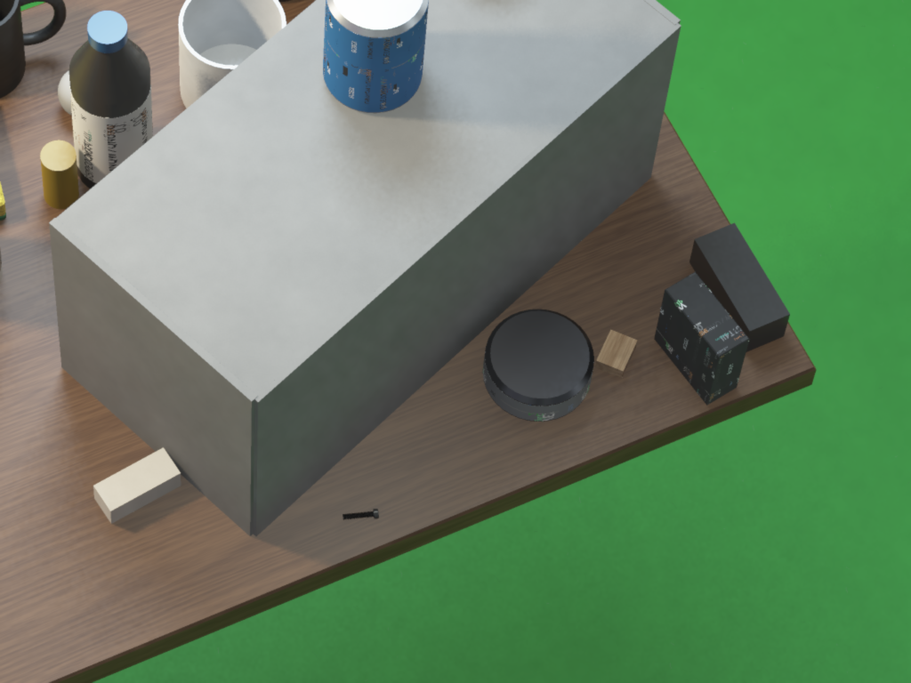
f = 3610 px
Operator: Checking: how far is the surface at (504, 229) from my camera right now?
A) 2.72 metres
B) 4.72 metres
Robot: A
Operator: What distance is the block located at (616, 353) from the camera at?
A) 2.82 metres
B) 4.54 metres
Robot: A
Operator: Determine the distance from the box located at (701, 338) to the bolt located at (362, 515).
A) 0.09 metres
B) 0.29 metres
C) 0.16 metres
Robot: B
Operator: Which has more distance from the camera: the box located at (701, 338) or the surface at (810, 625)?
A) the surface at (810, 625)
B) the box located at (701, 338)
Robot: A
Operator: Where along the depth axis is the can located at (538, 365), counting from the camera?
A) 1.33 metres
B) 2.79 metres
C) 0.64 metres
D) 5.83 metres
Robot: B
